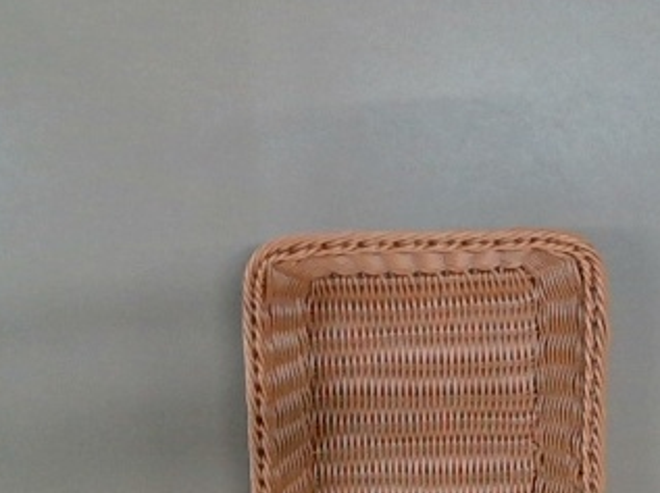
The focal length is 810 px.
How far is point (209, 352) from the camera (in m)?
0.600
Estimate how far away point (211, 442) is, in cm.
60.8
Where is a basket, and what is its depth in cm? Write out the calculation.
Position in the image: (425, 365)
Endpoints: (253, 472), (601, 464)
Size in the image = sqrt((601 - 253)**2 + (472 - 464)**2) = 348 px
Real size ~ 23.8 cm
Depth = focal length * real size / size in the image = 810 * 23.8 / 348 = 55.4 cm
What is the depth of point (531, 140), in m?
0.583
